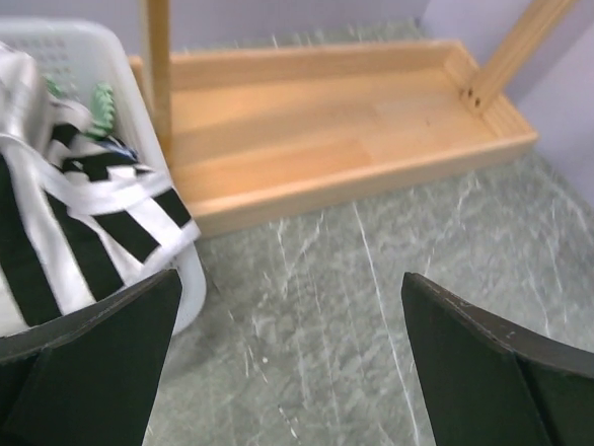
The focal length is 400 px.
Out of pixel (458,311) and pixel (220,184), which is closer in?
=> pixel (458,311)
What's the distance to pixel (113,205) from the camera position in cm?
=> about 26.8cm
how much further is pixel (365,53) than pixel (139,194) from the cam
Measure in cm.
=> about 34.1cm
